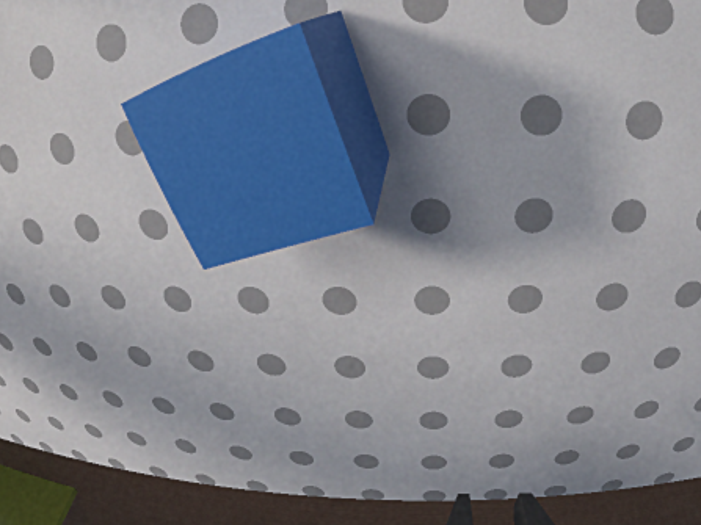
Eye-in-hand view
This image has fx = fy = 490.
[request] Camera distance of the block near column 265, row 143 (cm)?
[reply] Approx. 9.5 centimetres.
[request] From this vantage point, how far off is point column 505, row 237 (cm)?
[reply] Approx. 14.5 centimetres.
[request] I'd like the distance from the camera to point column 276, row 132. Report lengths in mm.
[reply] Approx. 93 millimetres.
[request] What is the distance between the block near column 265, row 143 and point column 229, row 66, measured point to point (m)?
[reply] Approx. 0.017 metres.
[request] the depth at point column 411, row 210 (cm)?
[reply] Approx. 14.5 centimetres.
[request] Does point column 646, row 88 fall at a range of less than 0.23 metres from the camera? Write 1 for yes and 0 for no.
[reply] 1
